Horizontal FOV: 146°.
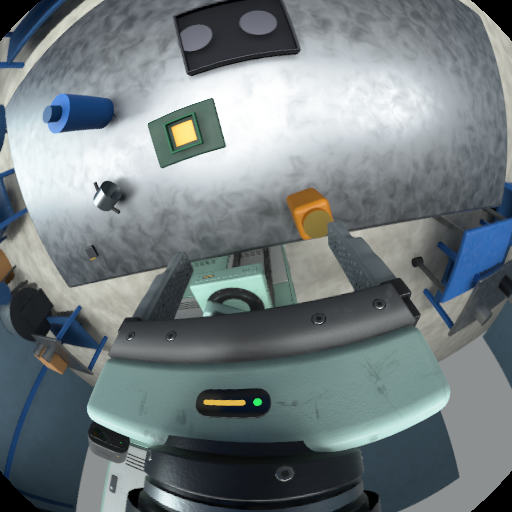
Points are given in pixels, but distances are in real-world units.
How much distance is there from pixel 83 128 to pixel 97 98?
91 mm

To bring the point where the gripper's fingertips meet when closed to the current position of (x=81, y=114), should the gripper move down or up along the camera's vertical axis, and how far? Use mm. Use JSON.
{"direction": "up", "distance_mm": 328}

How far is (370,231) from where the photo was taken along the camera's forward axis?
1499 mm

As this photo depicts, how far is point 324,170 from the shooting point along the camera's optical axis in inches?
19.11

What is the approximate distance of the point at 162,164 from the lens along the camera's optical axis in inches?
18.16

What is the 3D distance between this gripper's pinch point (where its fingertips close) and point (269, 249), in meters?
0.82

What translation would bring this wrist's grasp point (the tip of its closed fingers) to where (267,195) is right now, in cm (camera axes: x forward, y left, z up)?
(37.4, -3.1, 15.7)

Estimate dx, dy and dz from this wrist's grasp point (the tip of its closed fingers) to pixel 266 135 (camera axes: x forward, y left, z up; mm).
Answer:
(288, -26, 294)

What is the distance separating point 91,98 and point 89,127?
83 millimetres

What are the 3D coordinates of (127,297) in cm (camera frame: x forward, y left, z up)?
(191.7, 144.6, -46.7)

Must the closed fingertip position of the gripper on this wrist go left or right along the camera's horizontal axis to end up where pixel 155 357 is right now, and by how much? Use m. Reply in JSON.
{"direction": "left", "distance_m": 0.034}

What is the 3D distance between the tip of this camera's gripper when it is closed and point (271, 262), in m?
0.73

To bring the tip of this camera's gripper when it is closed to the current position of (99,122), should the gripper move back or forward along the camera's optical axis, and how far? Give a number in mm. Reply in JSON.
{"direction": "forward", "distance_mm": 192}

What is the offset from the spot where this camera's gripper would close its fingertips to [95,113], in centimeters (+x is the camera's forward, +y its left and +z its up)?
(15.2, 41.2, 35.9)

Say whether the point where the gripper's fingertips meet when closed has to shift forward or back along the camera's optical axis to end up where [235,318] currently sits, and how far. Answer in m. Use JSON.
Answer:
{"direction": "back", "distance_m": 0.087}

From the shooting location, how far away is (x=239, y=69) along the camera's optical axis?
1.127 feet

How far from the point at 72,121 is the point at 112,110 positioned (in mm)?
155

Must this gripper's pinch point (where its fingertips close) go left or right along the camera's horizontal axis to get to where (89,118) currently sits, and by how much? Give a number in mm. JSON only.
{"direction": "left", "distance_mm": 418}

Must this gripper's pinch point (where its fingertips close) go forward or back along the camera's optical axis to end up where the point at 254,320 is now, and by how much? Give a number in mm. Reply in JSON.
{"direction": "back", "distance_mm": 90}

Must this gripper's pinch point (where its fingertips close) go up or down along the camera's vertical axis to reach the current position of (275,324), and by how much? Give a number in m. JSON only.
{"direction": "down", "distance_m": 0.027}
